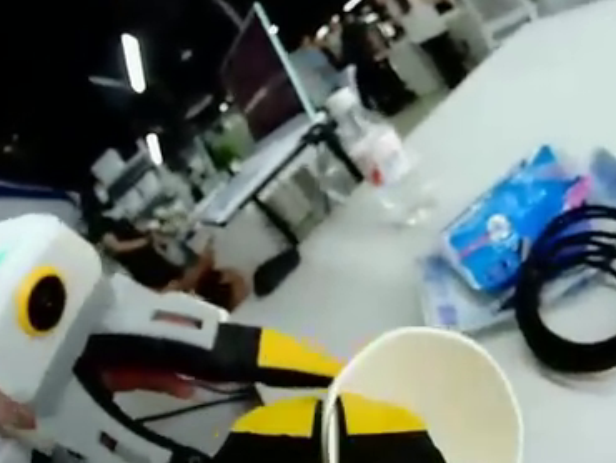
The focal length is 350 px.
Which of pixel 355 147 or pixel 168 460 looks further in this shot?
pixel 355 147

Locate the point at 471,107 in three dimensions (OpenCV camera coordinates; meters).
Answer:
(0.308, -0.236, 0.589)

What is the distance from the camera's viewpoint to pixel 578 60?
42.2 cm

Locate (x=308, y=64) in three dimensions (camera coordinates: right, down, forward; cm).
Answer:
(0.2, -210.8, 410.6)

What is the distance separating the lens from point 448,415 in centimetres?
10.1

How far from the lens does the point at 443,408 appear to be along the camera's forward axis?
0.336 feet

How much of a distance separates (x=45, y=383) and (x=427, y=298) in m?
0.255

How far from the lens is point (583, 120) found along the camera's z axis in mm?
310

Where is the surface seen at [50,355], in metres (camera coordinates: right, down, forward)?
(-0.097, 0.046, 0.101)

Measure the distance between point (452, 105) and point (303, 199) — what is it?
4.763ft

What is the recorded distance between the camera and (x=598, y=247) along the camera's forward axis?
0.581 feet

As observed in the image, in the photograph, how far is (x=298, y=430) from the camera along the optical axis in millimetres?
81

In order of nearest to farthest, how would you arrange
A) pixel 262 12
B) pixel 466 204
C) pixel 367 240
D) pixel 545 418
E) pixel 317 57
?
pixel 545 418
pixel 466 204
pixel 367 240
pixel 262 12
pixel 317 57

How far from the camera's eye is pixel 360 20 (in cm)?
378.2

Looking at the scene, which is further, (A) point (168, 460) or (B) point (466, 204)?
(B) point (466, 204)

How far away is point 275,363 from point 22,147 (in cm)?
482.9

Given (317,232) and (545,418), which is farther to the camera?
(317,232)

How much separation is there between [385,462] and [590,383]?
0.521ft

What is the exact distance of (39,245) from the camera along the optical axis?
0.321 ft

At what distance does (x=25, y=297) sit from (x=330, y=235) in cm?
49.6

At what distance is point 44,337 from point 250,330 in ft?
0.305

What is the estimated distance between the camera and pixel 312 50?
4.061 meters

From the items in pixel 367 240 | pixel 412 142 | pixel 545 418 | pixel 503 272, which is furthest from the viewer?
pixel 412 142
